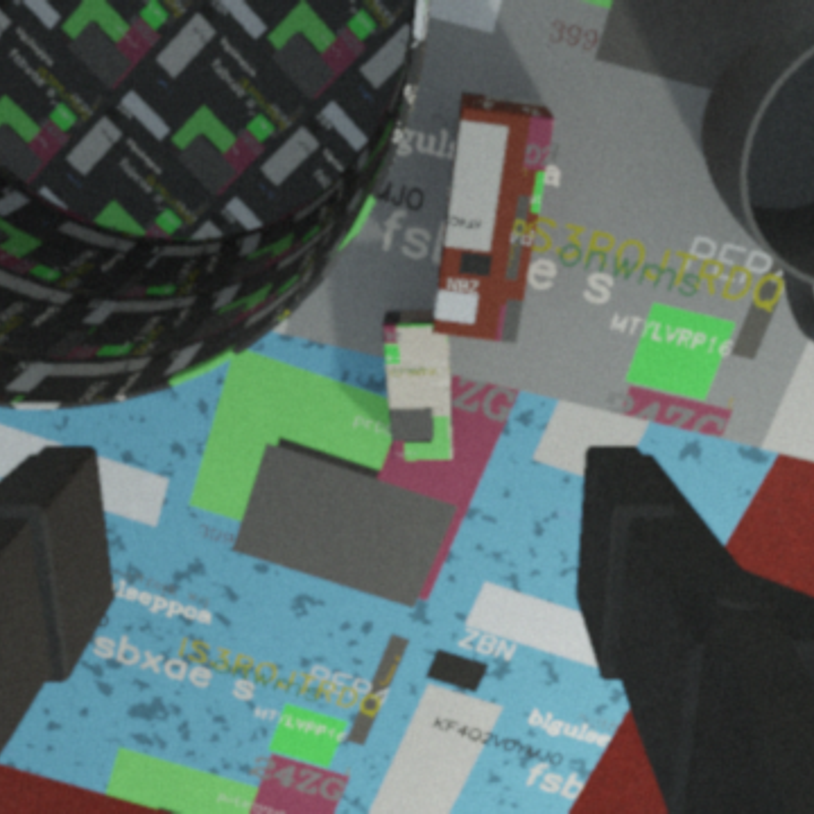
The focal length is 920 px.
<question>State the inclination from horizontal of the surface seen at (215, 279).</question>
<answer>85°.</answer>
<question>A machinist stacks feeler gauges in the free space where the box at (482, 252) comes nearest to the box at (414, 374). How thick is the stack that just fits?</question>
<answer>0.5 cm.</answer>
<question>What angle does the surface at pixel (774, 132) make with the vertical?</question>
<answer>90°.</answer>
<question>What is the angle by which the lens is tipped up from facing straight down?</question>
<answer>25°.</answer>
